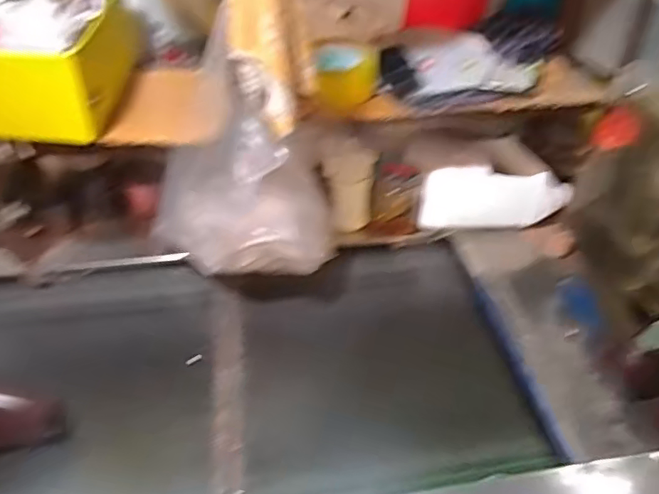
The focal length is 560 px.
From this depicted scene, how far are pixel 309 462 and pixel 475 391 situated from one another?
0.26m

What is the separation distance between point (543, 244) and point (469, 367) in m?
0.37

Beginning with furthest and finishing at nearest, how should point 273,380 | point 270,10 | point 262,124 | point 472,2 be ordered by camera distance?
1. point 472,2
2. point 273,380
3. point 262,124
4. point 270,10

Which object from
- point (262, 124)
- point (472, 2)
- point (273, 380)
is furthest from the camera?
point (472, 2)

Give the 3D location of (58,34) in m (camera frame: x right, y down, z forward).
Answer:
(-0.383, -0.303, 0.840)

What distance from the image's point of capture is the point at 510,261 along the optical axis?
3.488 feet

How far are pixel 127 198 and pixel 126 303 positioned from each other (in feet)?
0.69

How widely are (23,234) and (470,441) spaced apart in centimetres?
79.9

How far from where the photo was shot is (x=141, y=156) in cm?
112.6

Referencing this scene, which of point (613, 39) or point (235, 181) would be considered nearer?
point (235, 181)

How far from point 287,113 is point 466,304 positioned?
42.2 cm

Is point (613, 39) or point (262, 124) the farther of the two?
point (613, 39)

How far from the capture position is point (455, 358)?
32.71 inches

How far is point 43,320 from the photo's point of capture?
35.32 inches

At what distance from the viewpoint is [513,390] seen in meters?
0.78

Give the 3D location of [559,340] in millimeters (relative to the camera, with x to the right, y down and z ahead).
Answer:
(352, 142, 818)

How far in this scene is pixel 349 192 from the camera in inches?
39.53

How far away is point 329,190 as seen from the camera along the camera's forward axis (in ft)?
3.30

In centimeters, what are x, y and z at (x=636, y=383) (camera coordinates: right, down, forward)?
(42.4, 18.8, 73.1)

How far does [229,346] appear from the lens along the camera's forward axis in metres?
0.84

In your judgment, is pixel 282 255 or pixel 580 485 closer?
pixel 580 485

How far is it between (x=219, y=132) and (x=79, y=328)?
0.41 m

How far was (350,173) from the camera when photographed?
994 millimetres
